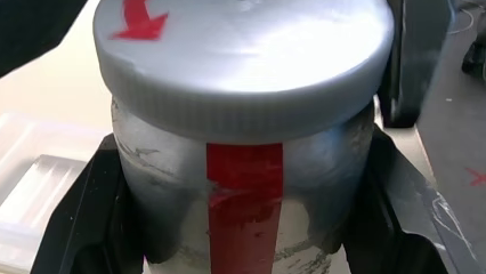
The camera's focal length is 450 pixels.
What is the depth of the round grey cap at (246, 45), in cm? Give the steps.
Real size ≈ 5.1 cm
Endpoints: (96, 45), (390, 45)
Apparent size = 390 - 96 = 294 px
Depth = focal length * real size / apparent size = 450 * 5.1 / 294 = 7.8 cm
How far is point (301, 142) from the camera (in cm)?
7.4
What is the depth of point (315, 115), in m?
0.071
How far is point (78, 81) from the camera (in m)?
0.408
